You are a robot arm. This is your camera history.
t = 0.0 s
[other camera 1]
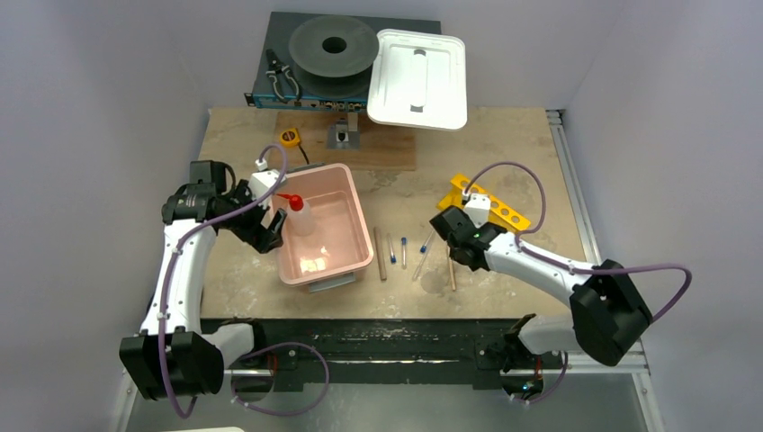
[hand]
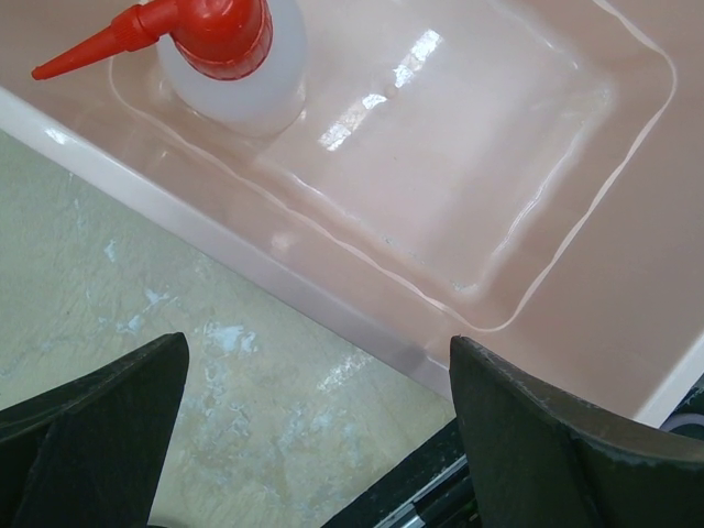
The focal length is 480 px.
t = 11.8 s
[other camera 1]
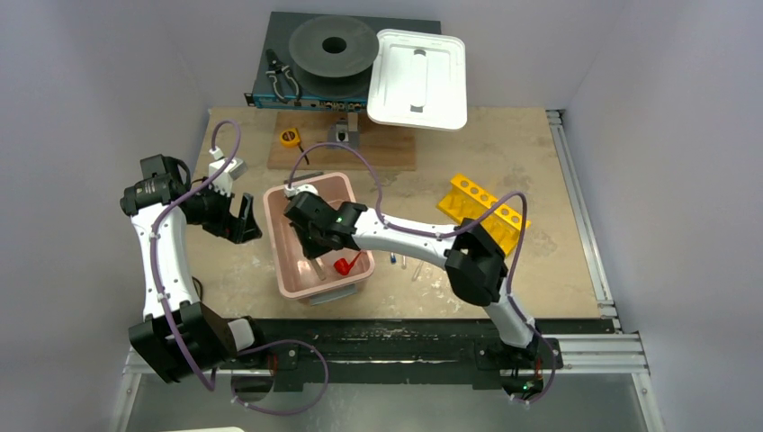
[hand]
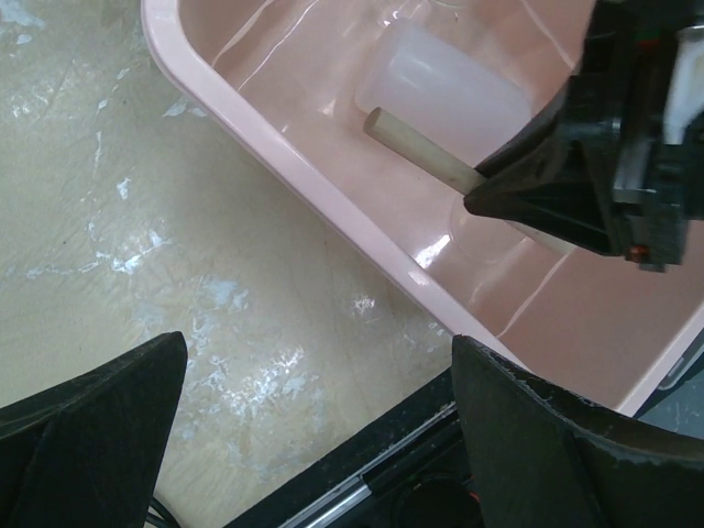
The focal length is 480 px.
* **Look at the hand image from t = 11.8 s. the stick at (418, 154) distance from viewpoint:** 24.0 centimetres.
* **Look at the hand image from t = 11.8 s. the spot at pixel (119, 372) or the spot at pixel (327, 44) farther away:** The spot at pixel (327, 44).
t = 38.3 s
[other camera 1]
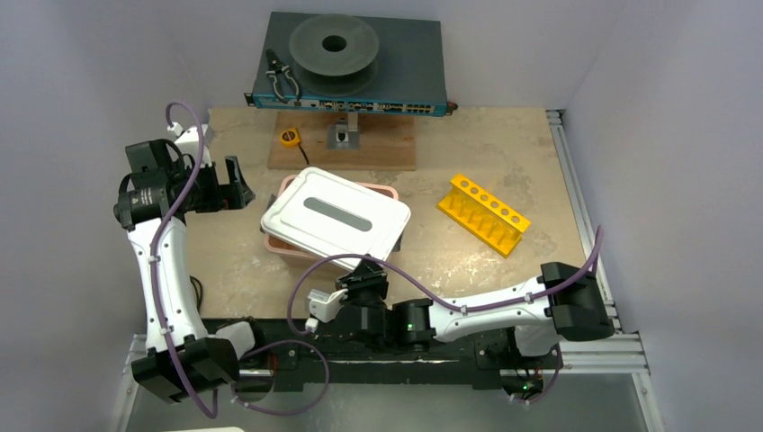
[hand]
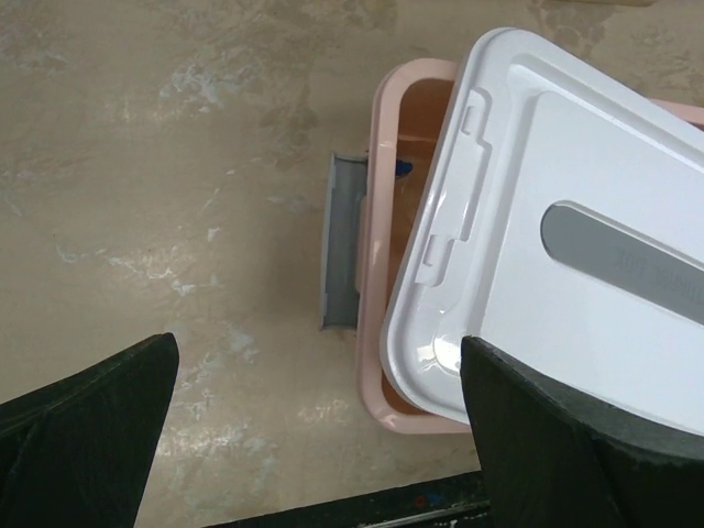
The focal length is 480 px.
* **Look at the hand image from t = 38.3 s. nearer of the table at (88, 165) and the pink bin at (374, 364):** The pink bin.
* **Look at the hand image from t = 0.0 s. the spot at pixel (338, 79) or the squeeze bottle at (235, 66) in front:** The squeeze bottle at (235, 66).
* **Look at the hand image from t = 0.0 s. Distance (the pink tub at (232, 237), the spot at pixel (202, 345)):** 17.6 centimetres.
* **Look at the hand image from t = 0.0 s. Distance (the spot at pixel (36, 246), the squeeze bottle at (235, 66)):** 20.8 centimetres.
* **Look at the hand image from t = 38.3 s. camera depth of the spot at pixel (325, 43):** 39.8 centimetres.
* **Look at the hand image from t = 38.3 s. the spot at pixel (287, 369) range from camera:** 39.7 centimetres.
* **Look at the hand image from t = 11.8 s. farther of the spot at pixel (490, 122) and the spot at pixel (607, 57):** The spot at pixel (490, 122).
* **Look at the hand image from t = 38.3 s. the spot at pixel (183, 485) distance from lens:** 37.7 centimetres.
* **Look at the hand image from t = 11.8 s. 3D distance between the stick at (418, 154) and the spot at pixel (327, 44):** 12.6 centimetres.
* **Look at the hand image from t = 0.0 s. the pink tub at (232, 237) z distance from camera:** 15.2 centimetres.
